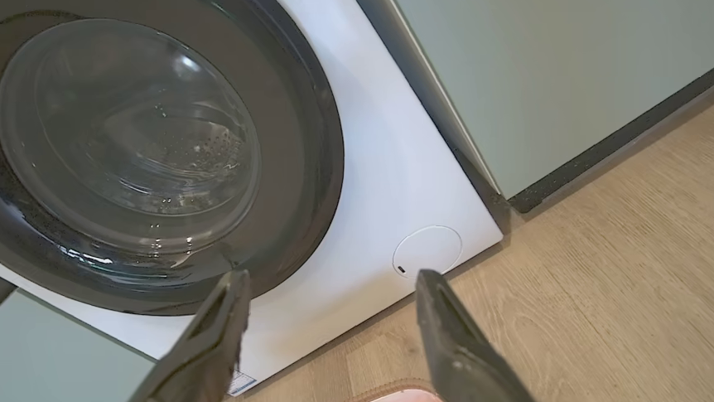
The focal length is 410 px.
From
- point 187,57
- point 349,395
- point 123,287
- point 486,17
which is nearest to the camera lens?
point 187,57

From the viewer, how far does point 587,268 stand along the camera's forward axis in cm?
59.6

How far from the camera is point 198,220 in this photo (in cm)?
56.1

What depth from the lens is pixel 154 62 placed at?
0.432m

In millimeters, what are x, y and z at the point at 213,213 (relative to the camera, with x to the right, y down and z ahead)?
(-202, 17, 557)

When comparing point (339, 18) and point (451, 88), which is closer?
point (339, 18)

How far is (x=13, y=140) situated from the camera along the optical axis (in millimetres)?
439

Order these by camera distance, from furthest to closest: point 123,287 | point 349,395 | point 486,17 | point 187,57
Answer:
point 349,395, point 123,287, point 486,17, point 187,57

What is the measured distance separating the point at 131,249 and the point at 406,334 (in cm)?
45.4

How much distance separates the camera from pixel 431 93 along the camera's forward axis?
1.729 feet

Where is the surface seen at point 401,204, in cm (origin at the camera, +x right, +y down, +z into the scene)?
(6.2, 0.5, 59.3)

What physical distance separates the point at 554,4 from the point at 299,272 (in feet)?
1.598

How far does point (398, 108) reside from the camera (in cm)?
51.4

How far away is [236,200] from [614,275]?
52.2 cm

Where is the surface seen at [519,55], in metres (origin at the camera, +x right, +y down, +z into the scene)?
(0.200, -0.181, 0.525)

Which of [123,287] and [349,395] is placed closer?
[123,287]

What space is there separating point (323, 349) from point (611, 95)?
0.627m

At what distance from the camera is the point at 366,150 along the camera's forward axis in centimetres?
53.3

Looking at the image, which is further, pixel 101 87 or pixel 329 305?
pixel 329 305

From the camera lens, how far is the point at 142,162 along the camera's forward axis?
1.655 ft

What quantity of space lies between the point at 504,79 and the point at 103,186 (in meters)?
0.536

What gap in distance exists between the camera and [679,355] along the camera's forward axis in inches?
18.37

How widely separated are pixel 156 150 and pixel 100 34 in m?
0.146
